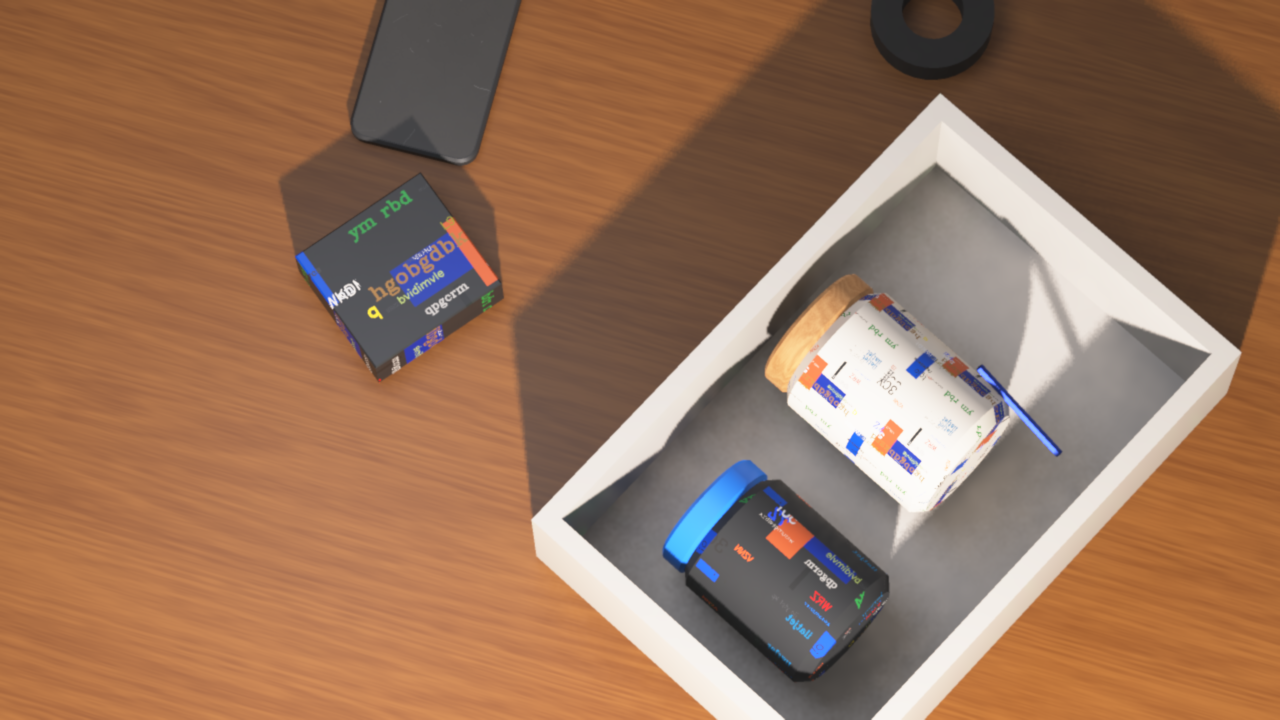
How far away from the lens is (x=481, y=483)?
2569 mm

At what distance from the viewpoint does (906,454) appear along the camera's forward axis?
2.499 meters

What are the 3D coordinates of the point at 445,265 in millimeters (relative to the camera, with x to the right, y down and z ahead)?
(-99, -48, 2572)

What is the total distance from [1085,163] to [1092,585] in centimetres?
22.3

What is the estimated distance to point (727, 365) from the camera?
254.6cm

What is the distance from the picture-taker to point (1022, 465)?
100.98 inches

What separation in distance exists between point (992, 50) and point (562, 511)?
13.87 inches

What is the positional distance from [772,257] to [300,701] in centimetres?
33.2

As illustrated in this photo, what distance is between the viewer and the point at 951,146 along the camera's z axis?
8.404 feet

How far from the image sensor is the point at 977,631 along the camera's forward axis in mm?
2468

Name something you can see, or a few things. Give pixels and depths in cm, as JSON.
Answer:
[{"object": "jar", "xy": [776, 571], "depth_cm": 247.9}, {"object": "box", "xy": [399, 277], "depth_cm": 257.0}]

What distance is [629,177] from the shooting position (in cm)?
261.3

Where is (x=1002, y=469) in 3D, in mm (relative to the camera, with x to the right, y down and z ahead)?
(183, 55, 2564)

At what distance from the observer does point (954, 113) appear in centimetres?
254.1

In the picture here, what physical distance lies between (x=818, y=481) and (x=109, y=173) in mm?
401
